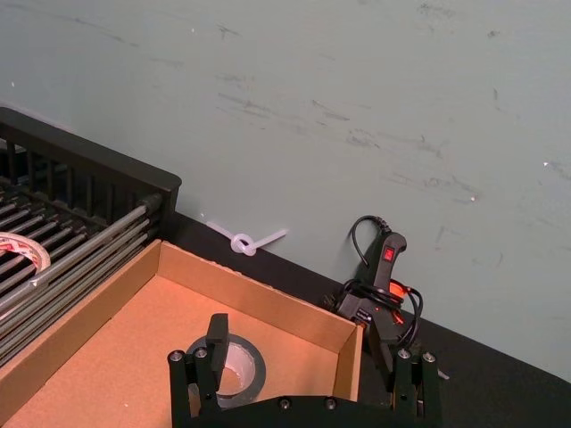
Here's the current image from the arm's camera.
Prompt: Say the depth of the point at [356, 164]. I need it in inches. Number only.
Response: 13.8

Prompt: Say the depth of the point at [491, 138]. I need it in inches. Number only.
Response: 12.0

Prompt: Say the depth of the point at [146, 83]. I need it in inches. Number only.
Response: 15.4

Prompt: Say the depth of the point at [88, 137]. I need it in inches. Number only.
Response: 17.5

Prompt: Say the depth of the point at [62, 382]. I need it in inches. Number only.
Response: 9.1

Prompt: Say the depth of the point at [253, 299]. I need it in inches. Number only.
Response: 12.6

